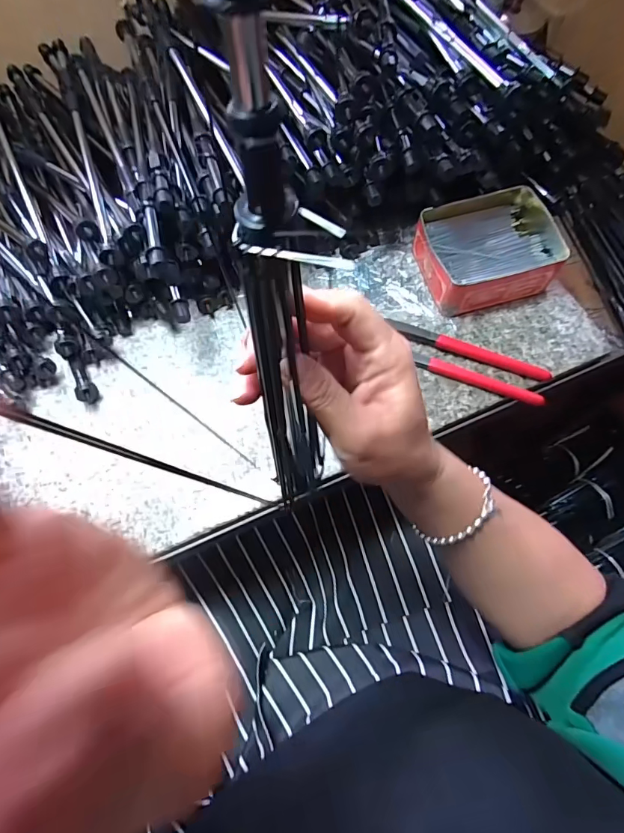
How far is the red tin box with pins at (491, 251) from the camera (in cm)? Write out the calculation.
Edge pixels: (419, 271), (562, 235)
True size ≈ 14.6 cm
Apparent size = √((562 − 419)² + (271 − 235)²) = 147 px
Focal length ≈ 440 px
Distance = focal length × true size / apparent size = 440 × 14.6 / 147 = 43.7 cm
